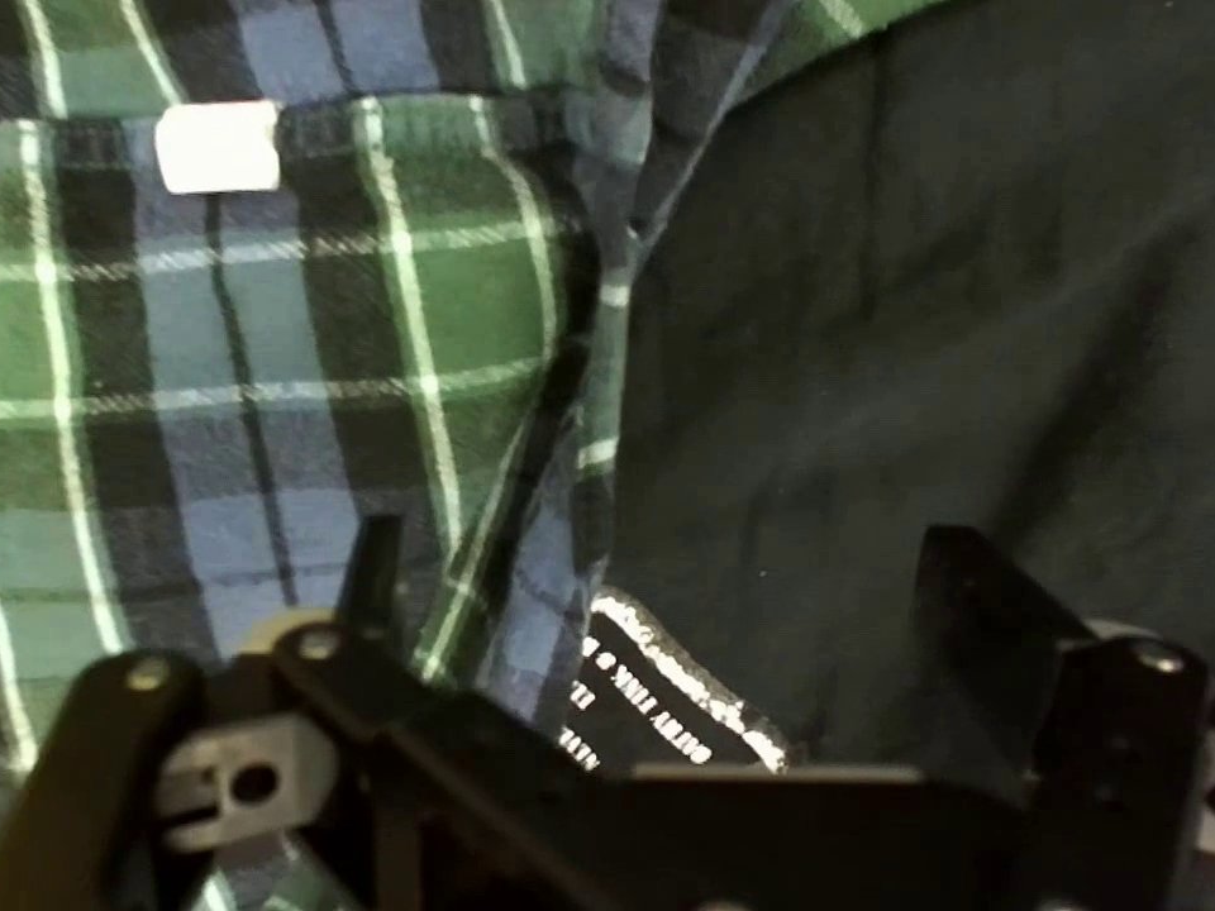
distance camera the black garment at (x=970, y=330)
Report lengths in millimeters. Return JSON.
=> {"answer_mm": 215}
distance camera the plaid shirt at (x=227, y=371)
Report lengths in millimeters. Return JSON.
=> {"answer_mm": 199}
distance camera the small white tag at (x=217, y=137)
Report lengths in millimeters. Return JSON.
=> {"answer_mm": 189}
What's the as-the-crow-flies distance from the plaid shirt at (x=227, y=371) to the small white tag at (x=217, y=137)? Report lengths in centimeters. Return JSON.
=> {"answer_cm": 5}
